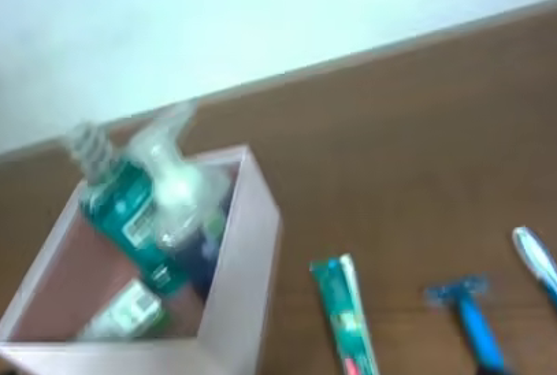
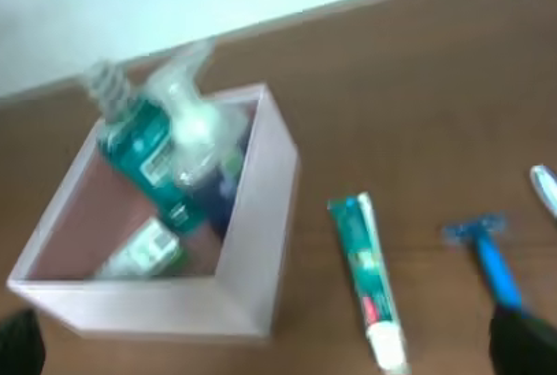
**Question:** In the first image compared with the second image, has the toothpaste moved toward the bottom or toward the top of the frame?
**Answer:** toward the bottom

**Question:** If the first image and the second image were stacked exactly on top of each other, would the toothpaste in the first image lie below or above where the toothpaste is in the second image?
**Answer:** below

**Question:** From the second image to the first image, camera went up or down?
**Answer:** up

